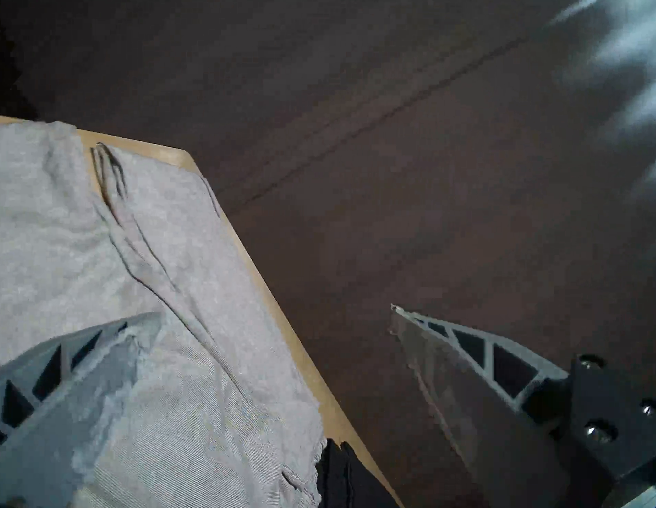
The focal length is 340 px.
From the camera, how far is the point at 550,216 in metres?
1.09

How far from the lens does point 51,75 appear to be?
3.495ft

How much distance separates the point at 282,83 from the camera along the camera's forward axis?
3.419 ft

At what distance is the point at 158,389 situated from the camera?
0.26 metres

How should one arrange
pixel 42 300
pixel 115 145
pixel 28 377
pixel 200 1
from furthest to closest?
pixel 200 1 → pixel 115 145 → pixel 42 300 → pixel 28 377

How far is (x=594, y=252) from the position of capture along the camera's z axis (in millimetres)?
1102

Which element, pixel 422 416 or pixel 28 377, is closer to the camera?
pixel 28 377

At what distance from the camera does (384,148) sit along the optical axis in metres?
1.07

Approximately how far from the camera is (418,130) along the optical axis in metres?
1.06

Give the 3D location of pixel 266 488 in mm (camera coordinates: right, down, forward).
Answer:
(-55, 226, 306)

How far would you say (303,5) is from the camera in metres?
0.99

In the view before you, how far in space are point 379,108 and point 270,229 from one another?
0.54 meters

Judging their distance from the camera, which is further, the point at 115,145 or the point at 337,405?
the point at 337,405

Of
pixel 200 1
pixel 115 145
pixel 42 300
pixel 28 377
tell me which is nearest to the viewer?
pixel 28 377

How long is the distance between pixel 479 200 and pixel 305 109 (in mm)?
640

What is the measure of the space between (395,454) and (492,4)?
1615mm

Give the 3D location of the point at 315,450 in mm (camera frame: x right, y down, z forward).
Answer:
(-13, 266, 449)

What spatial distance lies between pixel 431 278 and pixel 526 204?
1.287ft

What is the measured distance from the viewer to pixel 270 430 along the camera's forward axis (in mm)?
366

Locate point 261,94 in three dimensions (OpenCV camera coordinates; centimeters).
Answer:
(-21.7, -53.2, 105.1)

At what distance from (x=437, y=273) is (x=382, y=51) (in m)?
0.75

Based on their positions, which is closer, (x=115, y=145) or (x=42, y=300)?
(x=42, y=300)

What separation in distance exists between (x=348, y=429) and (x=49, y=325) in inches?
23.20
